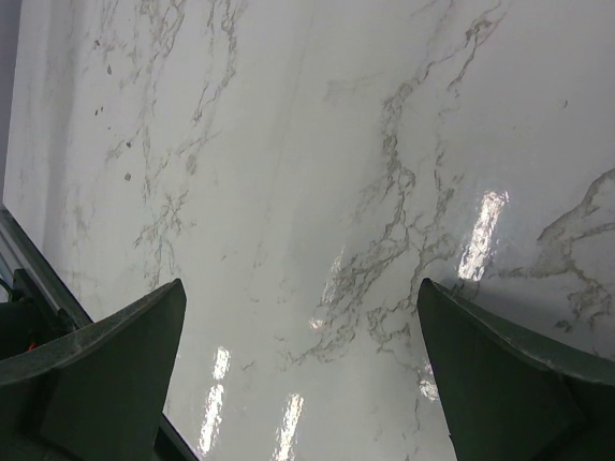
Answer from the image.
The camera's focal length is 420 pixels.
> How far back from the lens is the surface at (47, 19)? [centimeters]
48.9
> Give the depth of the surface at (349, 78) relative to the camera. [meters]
0.181
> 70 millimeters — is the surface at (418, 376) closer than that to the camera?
No.
